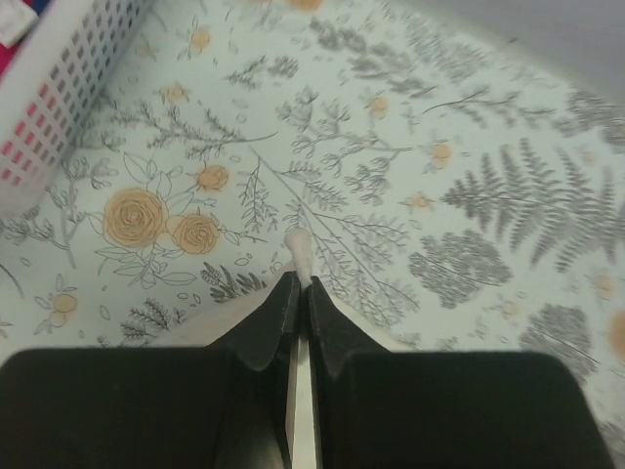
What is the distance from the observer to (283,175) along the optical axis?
26.3cm

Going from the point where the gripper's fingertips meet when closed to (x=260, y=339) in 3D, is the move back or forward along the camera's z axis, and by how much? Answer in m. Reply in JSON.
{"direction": "back", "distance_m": 0.066}

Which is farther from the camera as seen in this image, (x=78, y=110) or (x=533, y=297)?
(x=533, y=297)

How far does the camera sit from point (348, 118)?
0.278 meters

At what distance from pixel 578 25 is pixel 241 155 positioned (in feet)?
0.936

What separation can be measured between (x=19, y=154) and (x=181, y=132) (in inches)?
4.13

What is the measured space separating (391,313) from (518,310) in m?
0.093

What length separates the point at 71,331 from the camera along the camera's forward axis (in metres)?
0.227

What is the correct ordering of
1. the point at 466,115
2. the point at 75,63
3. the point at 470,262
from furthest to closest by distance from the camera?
the point at 466,115, the point at 470,262, the point at 75,63

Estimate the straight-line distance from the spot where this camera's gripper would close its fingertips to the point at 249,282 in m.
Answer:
0.103

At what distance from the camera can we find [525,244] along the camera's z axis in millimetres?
277

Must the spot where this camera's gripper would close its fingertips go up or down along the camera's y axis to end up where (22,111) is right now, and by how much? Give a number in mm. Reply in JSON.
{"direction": "up", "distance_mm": 69}

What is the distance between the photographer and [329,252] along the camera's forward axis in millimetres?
257

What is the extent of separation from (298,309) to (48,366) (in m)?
0.082

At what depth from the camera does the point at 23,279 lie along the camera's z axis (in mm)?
229

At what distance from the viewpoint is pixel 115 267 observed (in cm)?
23.7

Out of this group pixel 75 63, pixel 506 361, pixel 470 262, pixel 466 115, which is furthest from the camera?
pixel 466 115

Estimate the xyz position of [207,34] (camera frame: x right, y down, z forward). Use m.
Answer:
(-0.071, -0.148, 0.277)

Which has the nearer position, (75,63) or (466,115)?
(75,63)

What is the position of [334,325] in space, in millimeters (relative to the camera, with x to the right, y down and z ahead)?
(7, 21, 93)

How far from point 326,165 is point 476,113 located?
0.128 metres

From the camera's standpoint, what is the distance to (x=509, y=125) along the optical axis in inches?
11.62

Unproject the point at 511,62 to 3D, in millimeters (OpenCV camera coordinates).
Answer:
(168, -143, 308)

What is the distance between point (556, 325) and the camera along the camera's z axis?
267 mm

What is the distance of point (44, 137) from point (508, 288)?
299 millimetres

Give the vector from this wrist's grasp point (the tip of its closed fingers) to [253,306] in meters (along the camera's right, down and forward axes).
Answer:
(-0.031, 0.025, 0.094)

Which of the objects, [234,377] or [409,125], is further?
[409,125]
